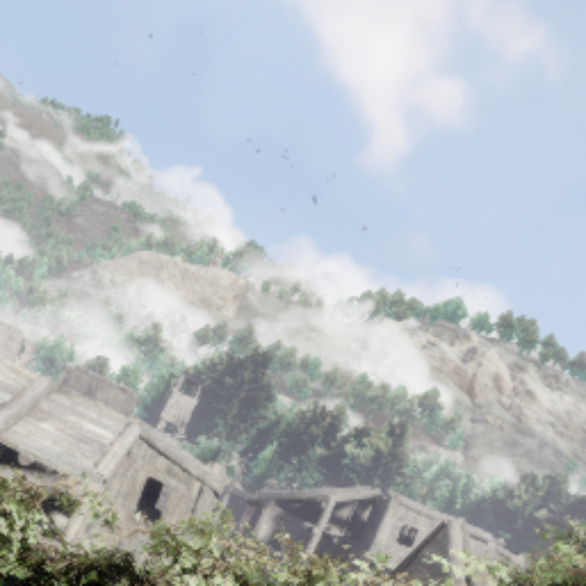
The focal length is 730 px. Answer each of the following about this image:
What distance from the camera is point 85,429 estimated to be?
1586 centimetres

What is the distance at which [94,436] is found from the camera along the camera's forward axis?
1576 cm

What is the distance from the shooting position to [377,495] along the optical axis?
1428 inches

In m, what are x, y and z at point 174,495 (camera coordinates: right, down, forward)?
(-2.84, 4.83, 16.64)

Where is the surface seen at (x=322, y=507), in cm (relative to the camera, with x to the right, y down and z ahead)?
(125, 1070, 3605)

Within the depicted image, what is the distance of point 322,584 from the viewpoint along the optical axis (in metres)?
7.36

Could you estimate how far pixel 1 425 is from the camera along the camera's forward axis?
14116mm

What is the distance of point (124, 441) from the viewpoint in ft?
52.1

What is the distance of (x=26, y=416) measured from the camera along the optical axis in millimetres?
15365

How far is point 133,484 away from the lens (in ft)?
54.6

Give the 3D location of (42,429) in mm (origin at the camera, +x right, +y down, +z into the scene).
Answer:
(-5551, 3025, 15126)

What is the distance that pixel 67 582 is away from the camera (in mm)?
5933
